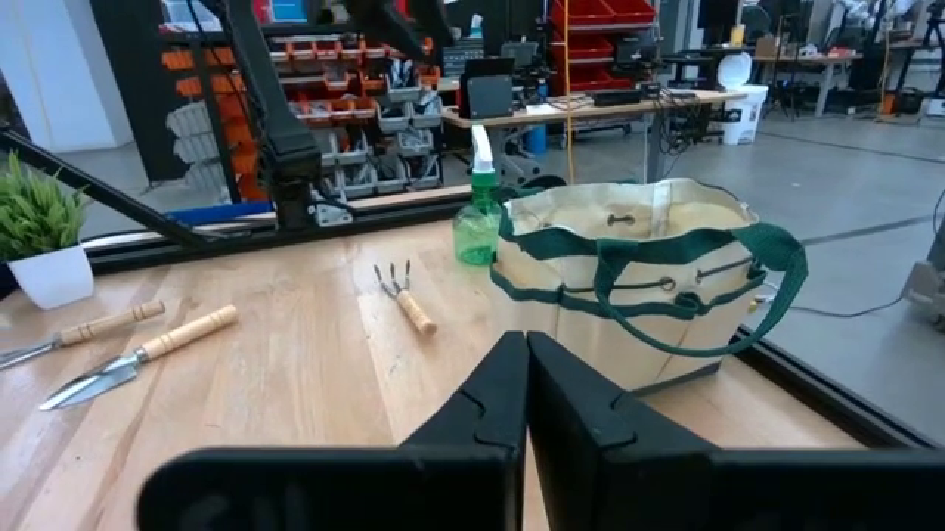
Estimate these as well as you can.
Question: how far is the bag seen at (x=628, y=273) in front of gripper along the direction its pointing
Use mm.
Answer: 173 millimetres

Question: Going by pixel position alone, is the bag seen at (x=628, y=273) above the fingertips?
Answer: yes

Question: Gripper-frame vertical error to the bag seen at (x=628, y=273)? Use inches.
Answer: 2.0 inches down

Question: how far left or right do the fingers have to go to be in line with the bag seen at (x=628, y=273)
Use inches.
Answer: 3.3 inches to the right

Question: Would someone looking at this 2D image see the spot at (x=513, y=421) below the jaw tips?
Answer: yes

